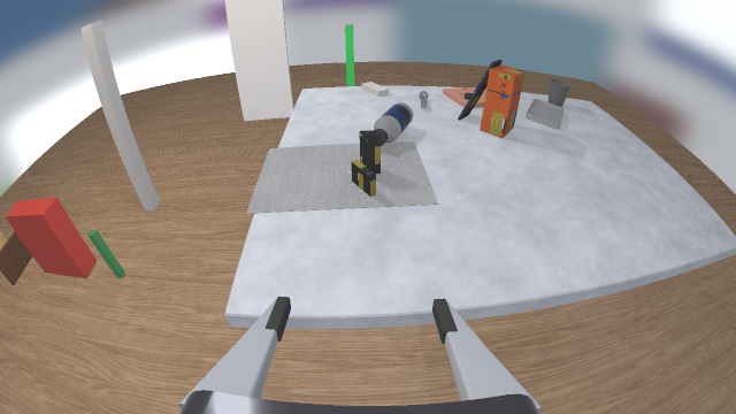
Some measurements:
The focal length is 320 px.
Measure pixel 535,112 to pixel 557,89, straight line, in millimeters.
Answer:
approx. 130 mm
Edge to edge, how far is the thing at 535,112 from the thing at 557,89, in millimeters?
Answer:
approx. 13 mm
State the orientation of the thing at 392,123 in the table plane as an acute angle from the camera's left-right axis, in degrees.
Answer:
approx. 66 deg
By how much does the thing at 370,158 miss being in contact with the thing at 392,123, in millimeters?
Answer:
approx. 54 mm
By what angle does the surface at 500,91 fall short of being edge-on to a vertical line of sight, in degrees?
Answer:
approx. 0 deg
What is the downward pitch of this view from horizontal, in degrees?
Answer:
approx. 39 deg
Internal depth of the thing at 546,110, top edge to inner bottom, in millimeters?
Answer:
approx. 11 mm
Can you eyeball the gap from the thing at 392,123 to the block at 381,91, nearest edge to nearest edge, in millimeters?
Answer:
approx. 176 mm
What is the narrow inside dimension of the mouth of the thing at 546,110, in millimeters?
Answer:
approx. 90 mm
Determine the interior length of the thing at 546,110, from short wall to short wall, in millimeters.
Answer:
approx. 160 mm
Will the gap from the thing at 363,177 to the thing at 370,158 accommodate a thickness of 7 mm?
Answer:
yes
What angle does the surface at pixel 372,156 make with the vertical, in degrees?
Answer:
approx. 0 deg
